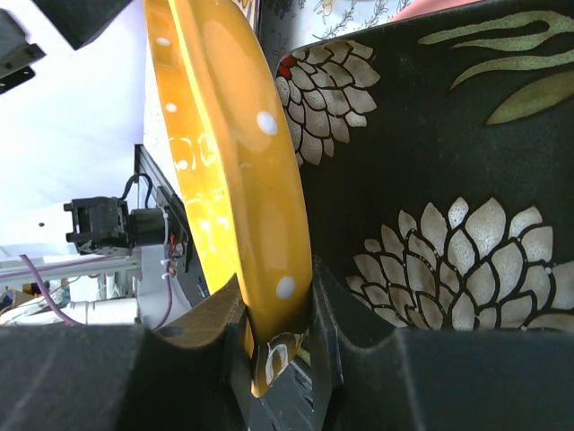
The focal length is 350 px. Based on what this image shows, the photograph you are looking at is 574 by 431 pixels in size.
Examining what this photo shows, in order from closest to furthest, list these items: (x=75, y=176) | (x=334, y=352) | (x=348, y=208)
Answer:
(x=334, y=352) → (x=348, y=208) → (x=75, y=176)

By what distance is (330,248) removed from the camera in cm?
21.6

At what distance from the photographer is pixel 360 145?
0.188m

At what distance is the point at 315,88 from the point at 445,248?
0.118 m

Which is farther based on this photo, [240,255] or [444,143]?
[444,143]

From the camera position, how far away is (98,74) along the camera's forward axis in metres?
0.702

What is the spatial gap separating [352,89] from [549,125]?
0.319ft

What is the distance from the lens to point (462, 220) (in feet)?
0.472

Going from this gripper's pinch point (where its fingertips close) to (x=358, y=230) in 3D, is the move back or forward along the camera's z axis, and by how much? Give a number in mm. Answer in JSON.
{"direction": "forward", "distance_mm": 46}

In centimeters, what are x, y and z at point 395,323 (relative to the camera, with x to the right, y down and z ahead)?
(5.4, 5.2, 17.5)

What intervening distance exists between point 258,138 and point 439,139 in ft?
0.286

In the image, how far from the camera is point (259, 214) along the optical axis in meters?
0.103

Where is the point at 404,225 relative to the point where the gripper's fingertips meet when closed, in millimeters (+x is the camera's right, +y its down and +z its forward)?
(58, -16, 20)

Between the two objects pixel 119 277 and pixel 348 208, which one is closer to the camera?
pixel 348 208

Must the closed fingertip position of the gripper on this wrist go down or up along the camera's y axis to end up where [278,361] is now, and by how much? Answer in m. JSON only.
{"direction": "down", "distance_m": 0.031}

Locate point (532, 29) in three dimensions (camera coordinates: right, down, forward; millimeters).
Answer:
(76, -59, 108)

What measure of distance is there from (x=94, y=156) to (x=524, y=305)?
84.1 cm

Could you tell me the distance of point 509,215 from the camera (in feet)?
0.419

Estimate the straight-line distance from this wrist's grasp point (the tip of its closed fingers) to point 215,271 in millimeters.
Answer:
103

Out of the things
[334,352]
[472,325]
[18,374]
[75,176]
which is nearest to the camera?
[18,374]

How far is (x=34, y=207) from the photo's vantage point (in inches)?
29.77

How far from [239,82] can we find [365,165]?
0.103 meters

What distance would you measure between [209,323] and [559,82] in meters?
0.125

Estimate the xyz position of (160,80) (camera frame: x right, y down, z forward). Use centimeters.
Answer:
(-8.0, -8.7, 22.0)

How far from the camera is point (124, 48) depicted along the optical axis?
27.71 inches

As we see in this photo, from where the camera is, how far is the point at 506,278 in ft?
0.425

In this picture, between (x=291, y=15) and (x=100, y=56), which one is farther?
(x=100, y=56)
